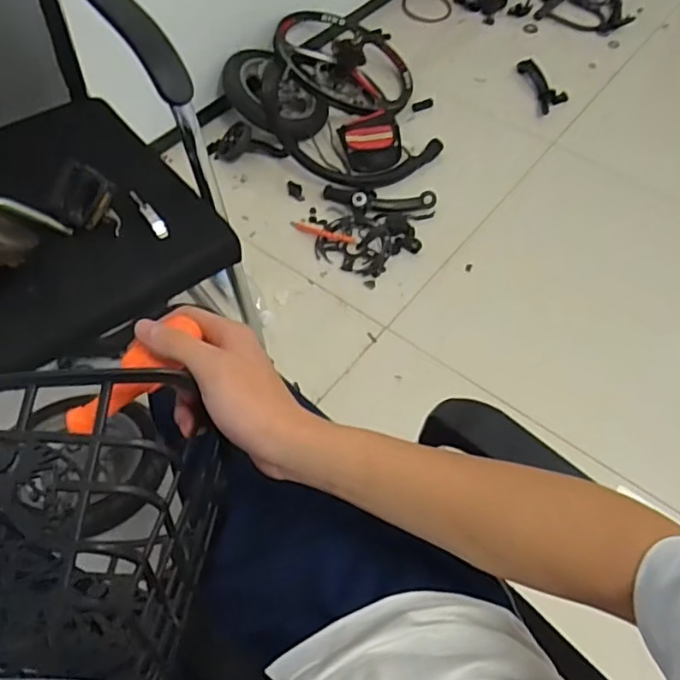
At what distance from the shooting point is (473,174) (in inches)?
58.78

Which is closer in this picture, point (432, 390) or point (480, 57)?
point (432, 390)

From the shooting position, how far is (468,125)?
5.275ft

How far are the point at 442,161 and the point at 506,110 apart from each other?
0.296 meters

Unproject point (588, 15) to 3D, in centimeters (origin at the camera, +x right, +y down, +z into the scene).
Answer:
(79.6, -103.7, 191.3)

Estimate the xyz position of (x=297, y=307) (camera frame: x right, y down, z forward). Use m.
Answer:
(-0.091, -0.069, 1.289)

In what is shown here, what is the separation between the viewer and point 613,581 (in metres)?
0.335

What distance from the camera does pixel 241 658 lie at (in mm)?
421

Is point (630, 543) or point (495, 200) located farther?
point (495, 200)

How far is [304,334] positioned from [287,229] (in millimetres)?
302

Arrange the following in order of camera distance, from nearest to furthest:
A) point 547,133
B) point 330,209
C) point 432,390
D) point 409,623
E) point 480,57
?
point 409,623, point 432,390, point 330,209, point 547,133, point 480,57

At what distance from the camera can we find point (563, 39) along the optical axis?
6.071 feet

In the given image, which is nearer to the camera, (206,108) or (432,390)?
(432,390)

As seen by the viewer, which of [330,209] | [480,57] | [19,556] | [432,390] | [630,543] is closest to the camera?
[19,556]

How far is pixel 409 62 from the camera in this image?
1.833 meters

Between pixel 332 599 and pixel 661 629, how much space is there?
0.734 ft

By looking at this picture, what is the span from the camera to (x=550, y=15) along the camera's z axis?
1944 millimetres

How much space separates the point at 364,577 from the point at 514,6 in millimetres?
2053

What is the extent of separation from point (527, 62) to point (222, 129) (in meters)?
0.893

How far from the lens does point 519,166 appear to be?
59.43 inches

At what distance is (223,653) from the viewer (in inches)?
16.80

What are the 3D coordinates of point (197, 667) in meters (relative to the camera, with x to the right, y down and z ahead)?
(-0.100, 0.231, 0.421)

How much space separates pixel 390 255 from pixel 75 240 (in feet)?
2.479
